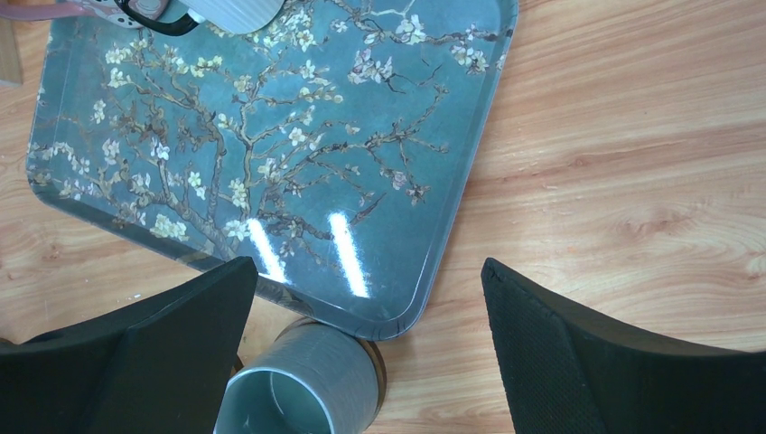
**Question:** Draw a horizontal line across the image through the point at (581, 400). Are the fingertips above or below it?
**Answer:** Above.

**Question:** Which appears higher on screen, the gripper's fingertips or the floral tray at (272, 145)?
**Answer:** The floral tray at (272, 145).

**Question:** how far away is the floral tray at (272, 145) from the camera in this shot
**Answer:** About 345 millimeters.

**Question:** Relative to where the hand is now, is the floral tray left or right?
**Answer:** Left.

